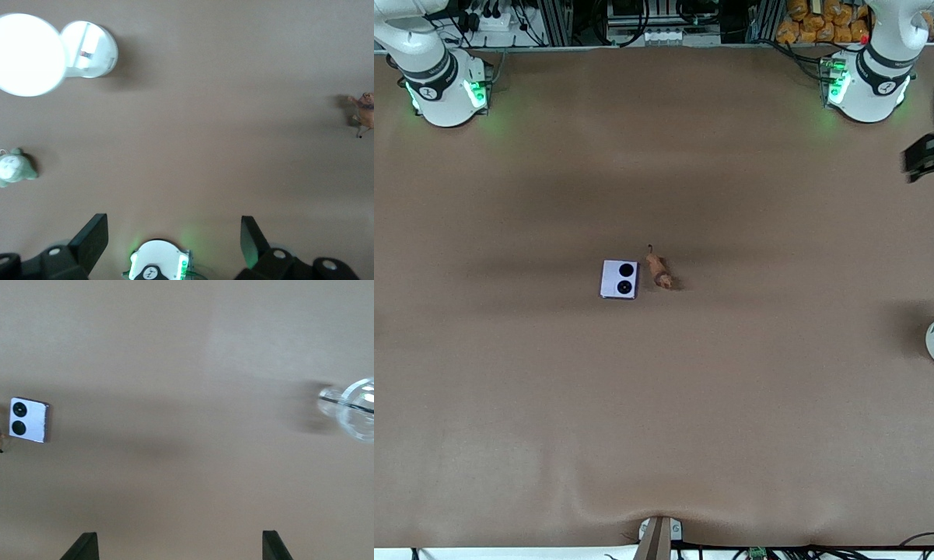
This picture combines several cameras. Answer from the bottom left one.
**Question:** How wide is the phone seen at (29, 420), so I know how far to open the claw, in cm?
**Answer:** 8

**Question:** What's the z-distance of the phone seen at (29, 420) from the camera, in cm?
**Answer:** 58

